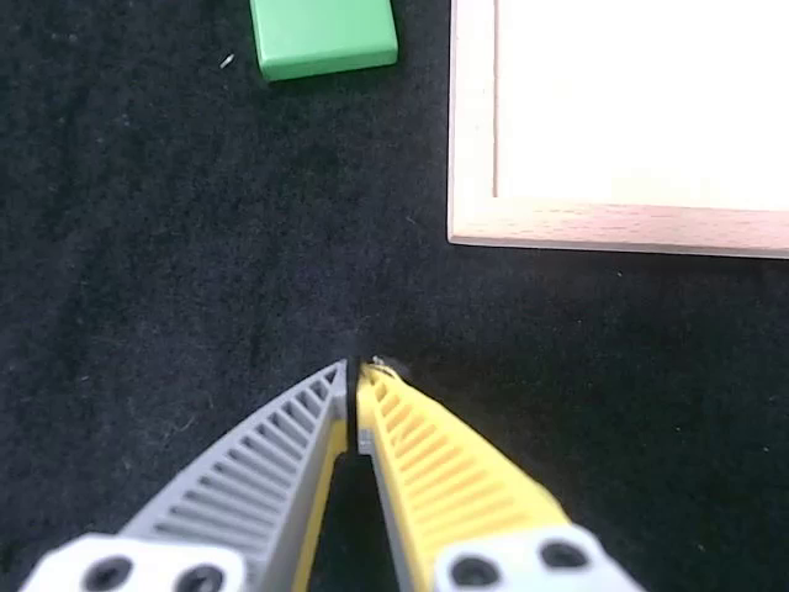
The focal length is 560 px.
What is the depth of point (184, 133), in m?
0.14
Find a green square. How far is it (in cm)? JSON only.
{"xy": [323, 35], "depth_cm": 14.0}
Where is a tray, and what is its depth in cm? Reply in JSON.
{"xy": [593, 226], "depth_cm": 13.7}
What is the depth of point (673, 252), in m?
0.14
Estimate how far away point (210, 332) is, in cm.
13.9
